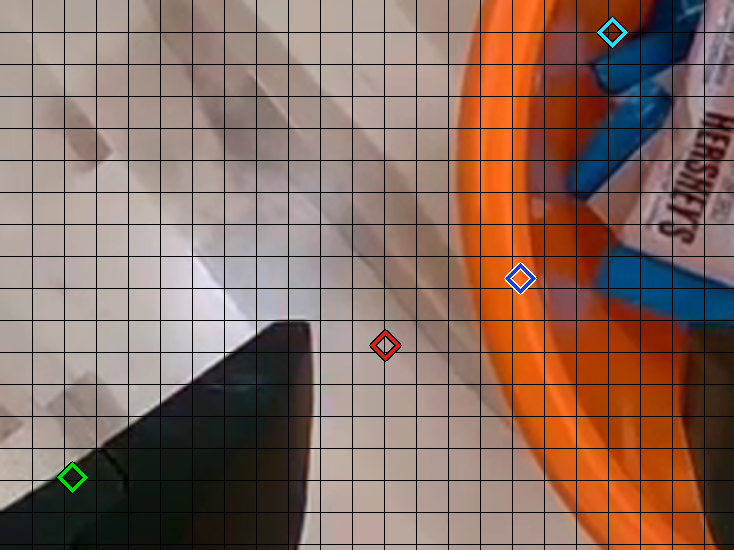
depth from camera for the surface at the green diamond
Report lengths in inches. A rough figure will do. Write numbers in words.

Three inches

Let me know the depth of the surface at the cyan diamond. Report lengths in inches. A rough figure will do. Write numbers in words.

Ten inches

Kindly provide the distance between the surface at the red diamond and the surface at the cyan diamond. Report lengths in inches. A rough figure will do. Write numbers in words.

Four inches

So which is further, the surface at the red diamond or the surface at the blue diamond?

The surface at the red diamond

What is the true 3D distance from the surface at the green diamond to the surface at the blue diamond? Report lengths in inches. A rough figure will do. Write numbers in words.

Three inches

